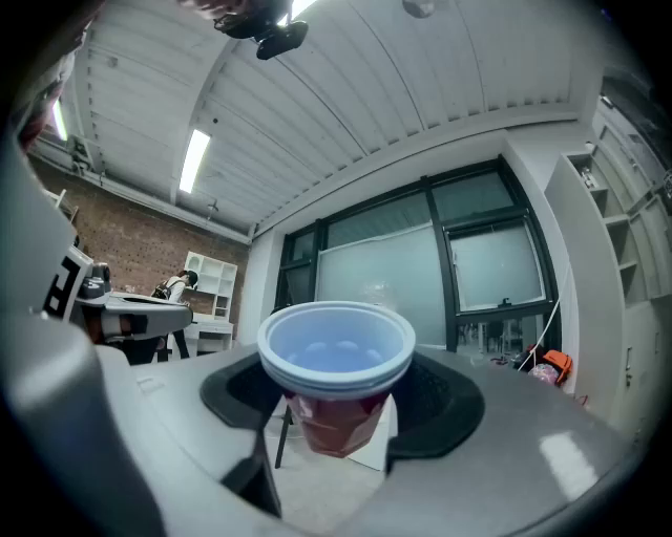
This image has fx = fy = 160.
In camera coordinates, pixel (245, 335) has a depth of 2.62 m.
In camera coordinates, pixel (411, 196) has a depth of 1.74 m.
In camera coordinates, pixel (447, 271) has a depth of 1.18 m.
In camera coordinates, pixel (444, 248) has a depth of 1.23 m.
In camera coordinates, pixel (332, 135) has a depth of 1.40 m.
